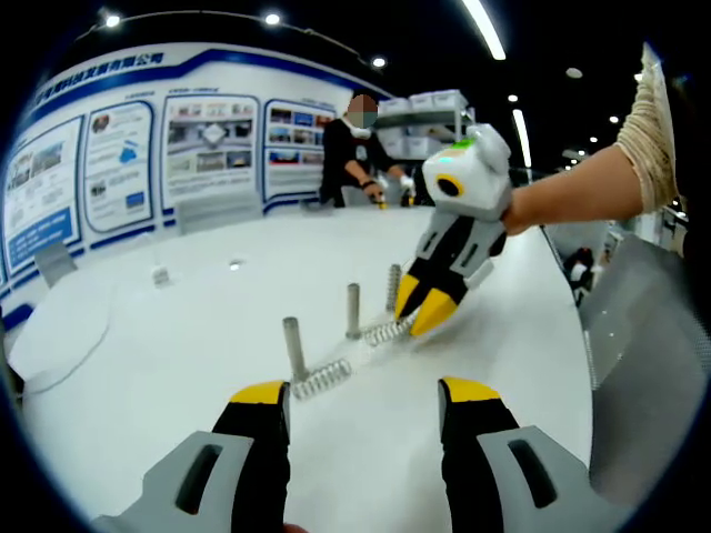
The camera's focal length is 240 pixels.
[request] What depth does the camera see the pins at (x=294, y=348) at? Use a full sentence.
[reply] Seen from the camera, the pins at (x=294, y=348) lies at a depth of 16.7 centimetres.
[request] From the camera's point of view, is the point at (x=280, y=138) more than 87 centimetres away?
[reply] yes
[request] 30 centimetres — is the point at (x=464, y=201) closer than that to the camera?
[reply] yes
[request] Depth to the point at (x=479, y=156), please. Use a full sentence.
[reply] Looking through the camera, the point at (x=479, y=156) is about 16.4 centimetres away.
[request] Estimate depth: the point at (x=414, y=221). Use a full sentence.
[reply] In this image, the depth of the point at (x=414, y=221) is roughly 96.5 centimetres.
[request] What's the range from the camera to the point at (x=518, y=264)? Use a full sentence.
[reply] The camera is separated from the point at (x=518, y=264) by 47.3 centimetres.
